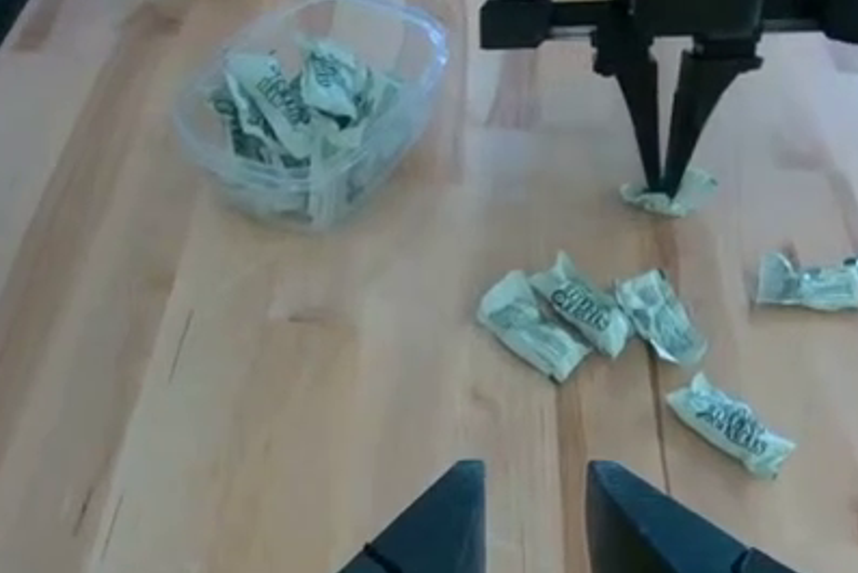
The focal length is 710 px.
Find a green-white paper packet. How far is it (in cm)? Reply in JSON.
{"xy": [716, 414], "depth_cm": 30.2}
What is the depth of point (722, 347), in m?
0.329
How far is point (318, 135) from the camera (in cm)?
31.8
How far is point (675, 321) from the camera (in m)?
0.330
